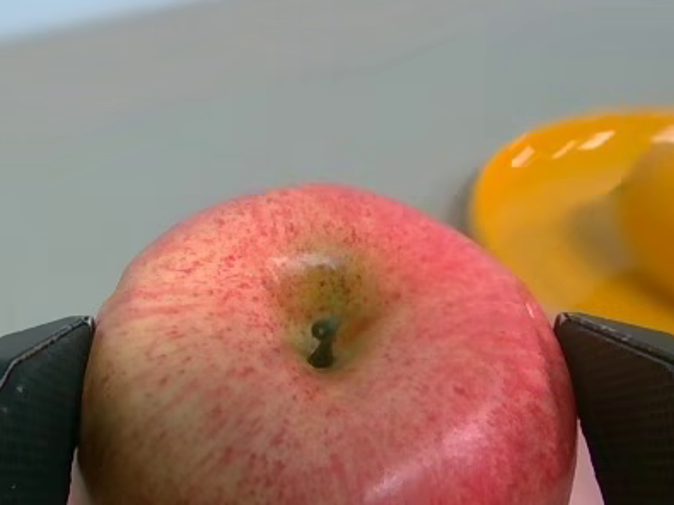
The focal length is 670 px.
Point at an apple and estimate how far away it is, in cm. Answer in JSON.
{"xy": [328, 454], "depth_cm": 7.5}
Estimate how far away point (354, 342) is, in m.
0.095
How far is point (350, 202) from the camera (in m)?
0.111
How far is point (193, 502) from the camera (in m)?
0.075
